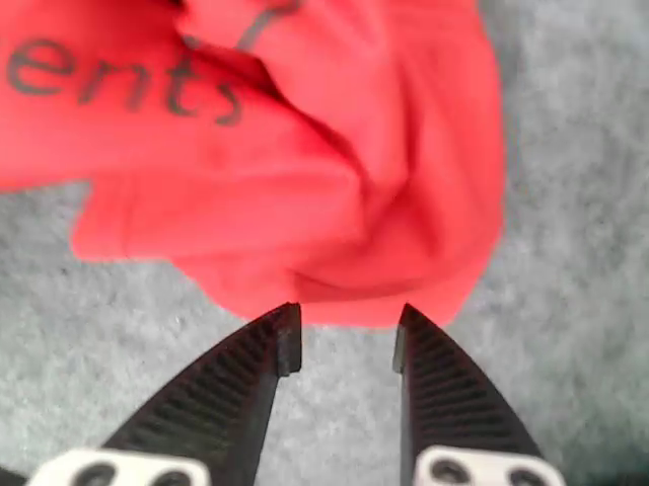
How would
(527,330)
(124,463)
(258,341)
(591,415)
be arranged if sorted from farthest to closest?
(591,415) → (527,330) → (258,341) → (124,463)

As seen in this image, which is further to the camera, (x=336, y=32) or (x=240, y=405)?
(x=336, y=32)

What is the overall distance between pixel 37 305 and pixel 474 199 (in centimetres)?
16.9

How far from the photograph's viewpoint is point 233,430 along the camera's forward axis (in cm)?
8.4

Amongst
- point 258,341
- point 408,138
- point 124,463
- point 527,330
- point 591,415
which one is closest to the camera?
point 124,463

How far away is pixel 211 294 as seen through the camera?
0.558ft

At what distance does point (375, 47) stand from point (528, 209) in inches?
2.87

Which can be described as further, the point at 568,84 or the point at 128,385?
the point at 128,385

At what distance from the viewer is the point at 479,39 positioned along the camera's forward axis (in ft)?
0.412

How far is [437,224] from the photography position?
14.8 cm

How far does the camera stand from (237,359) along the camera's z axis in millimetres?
105

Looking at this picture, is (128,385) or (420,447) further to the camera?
(128,385)

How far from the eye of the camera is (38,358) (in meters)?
0.196

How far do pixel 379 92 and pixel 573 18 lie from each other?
5.5 cm

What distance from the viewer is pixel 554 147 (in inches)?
5.54

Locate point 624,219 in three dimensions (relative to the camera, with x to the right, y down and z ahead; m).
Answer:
(0.096, -0.008, 0.152)

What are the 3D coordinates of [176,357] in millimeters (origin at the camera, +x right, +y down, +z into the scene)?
(-66, 48, 192)

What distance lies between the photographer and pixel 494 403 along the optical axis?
0.092m

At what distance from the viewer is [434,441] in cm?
8.1

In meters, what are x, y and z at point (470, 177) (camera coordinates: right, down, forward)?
(0.042, -0.021, 0.142)

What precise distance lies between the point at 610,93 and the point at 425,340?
0.090 metres

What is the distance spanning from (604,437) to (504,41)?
0.181 m

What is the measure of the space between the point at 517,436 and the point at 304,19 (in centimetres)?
10.9
